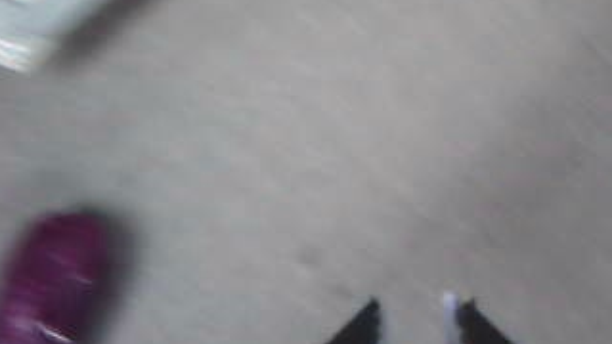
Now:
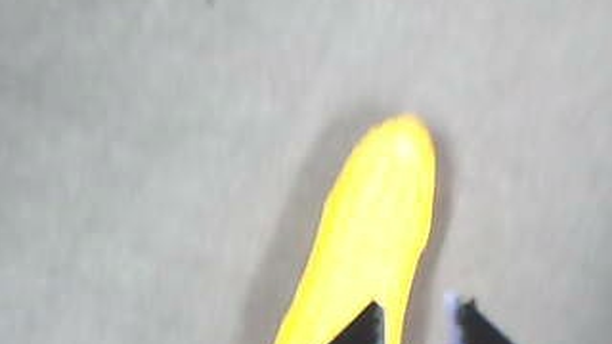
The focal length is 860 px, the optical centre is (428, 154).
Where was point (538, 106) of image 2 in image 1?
out of view
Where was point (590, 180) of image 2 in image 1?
out of view
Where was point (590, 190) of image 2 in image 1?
out of view
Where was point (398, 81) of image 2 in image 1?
out of view
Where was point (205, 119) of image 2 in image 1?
out of view
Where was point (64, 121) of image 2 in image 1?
out of view
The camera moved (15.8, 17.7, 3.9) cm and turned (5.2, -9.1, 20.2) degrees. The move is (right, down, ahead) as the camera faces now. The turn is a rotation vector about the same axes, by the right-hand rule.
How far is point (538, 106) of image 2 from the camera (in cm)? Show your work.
Same point in image 1: out of view, so can't triangulate
Estimated depth ≈ 38.3 cm
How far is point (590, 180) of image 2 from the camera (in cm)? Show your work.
Same point in image 1: out of view, so can't triangulate
Estimated depth ≈ 37.3 cm
